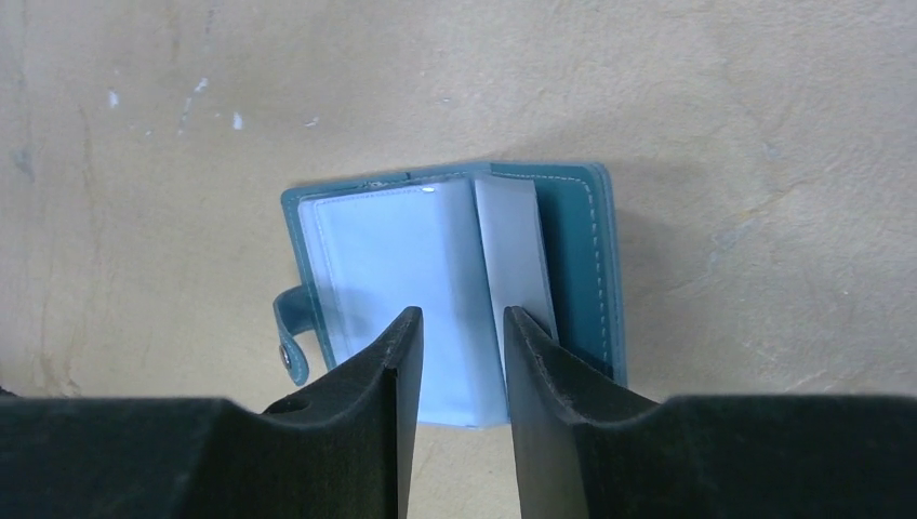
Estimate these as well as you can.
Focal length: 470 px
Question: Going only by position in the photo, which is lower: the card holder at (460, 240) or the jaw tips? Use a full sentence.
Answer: The jaw tips are lower in the photo.

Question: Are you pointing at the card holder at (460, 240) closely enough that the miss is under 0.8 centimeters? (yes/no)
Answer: no

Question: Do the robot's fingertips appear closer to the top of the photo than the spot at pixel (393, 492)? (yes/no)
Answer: Yes.

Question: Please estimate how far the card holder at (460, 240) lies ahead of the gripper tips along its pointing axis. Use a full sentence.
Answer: Projected onto the approach axis, the distance from the fingertips to the card holder at (460, 240) comes to 1.5 centimeters.

